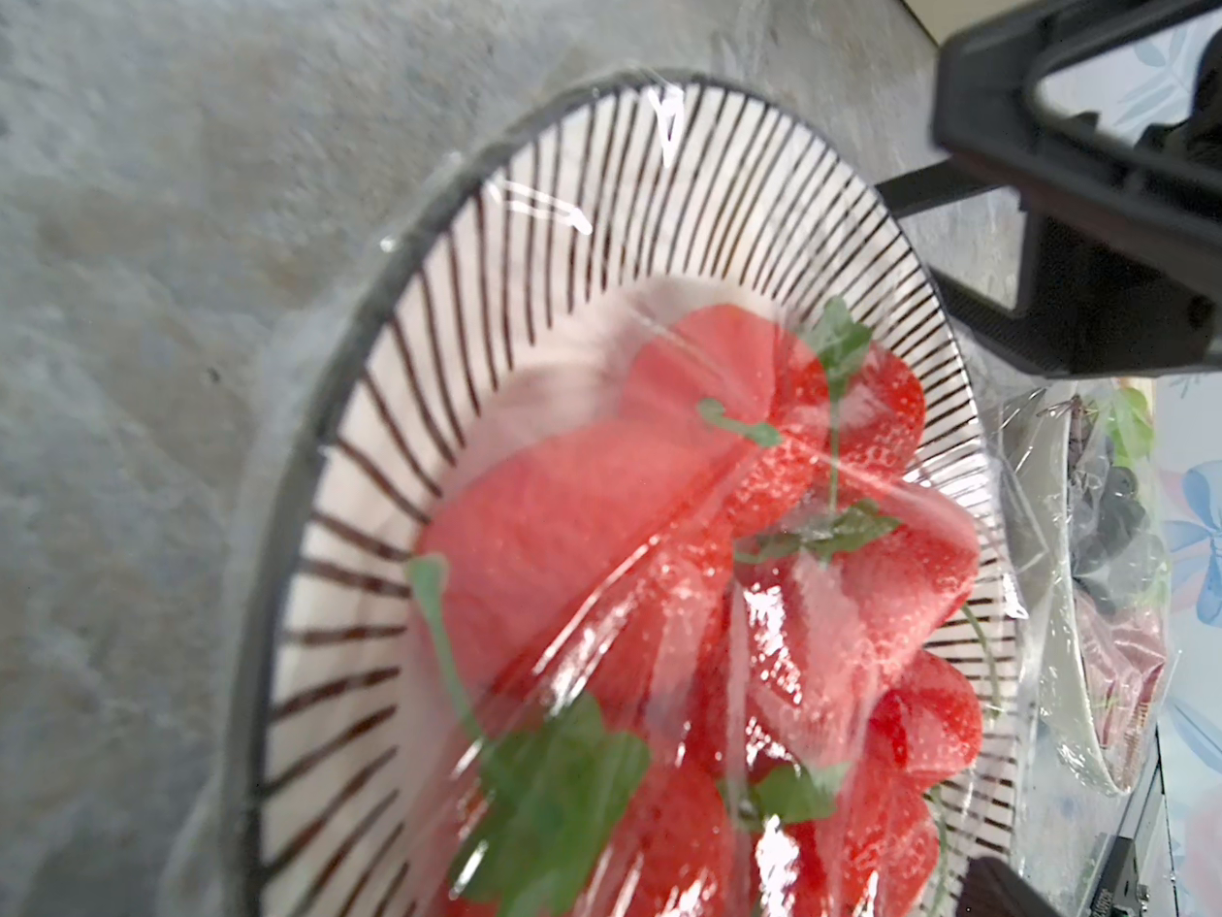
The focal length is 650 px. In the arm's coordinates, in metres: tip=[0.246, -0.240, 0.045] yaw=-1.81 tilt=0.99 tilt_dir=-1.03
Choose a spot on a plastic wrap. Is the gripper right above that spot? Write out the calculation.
Plastic wrap: at (681, 625)
Going straight down, the gripper lands at: (693, 881)
Error right in the picture ≈ -0.005 m
Error up in the picture ≈ 0.035 m
Picture right, in the arm's axes = (cos(yaw), sin(yaw)) = (cos(-1.81), sin(-1.81)) = (-0.237, -0.972)
Picture up, in the arm's axes = (-sin(yaw), cos(yaw)) = (0.972, -0.237)
Move = error right * picture right + error up * picture up = -0.005 * (-0.237, -0.972) + 0.035 * (0.972, -0.237) = (0.035, -0.003) m
New position = tip + move = (0.246, -0.240) + (0.035, -0.003) = (0.281, -0.243) m
Distance to move = sqrt(0.035^2 + (-0.003)^2) = 0.035 m
Lined up (within 0.02 m)? 0.035 >= 0.02, so no
